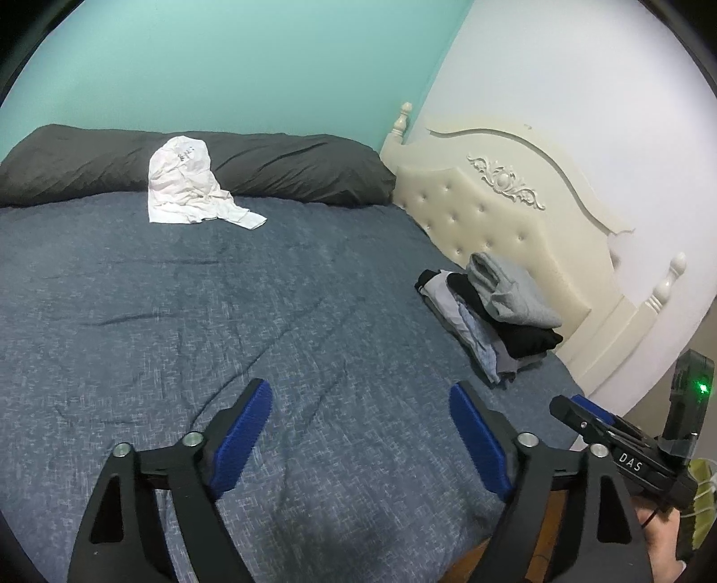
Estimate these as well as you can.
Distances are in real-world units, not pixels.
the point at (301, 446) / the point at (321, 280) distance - 16 inches
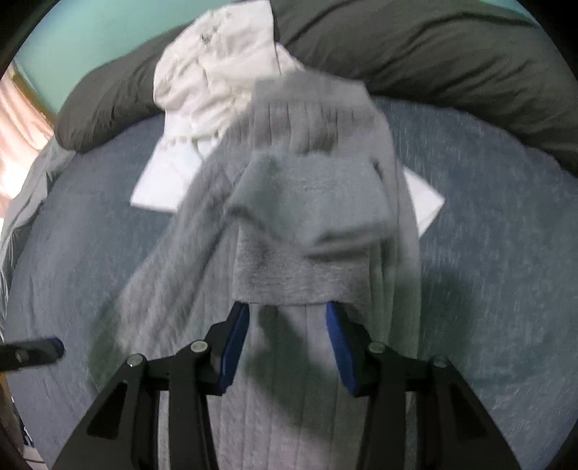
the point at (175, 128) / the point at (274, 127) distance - 6 inches
